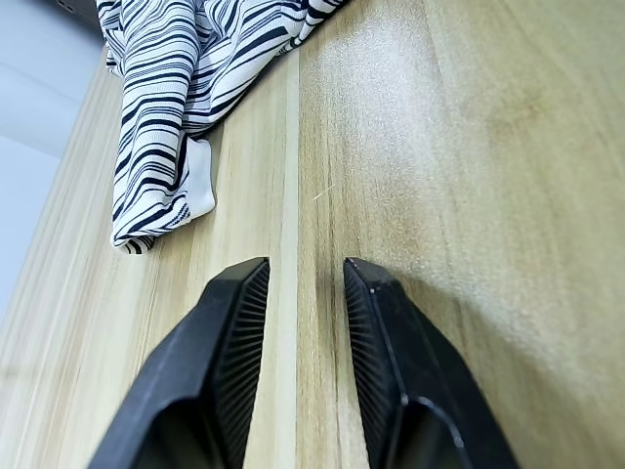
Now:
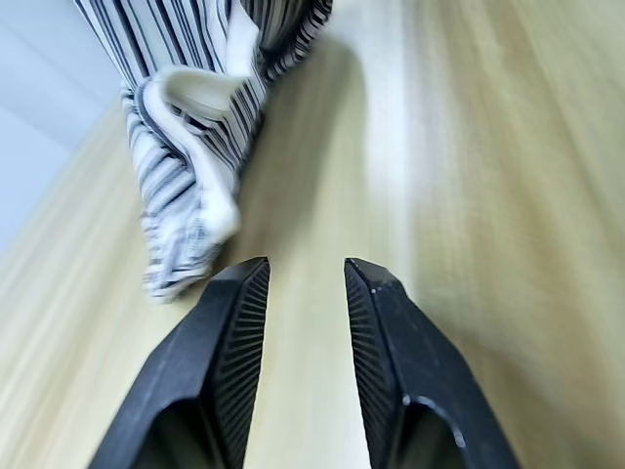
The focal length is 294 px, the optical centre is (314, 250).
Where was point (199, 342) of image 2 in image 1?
on the gripper
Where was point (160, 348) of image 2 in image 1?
on the gripper
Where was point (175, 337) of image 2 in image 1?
on the gripper
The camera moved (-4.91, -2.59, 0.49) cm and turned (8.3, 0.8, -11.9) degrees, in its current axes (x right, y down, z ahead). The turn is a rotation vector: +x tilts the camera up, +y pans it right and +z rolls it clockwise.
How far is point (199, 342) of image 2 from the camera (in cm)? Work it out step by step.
Match in image 1: it moves with the camera, so can't triangulate
Depth ≈ 5.8 cm
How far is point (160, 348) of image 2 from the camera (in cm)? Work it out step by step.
Match in image 1: it moves with the camera, so can't triangulate
Depth ≈ 6.1 cm
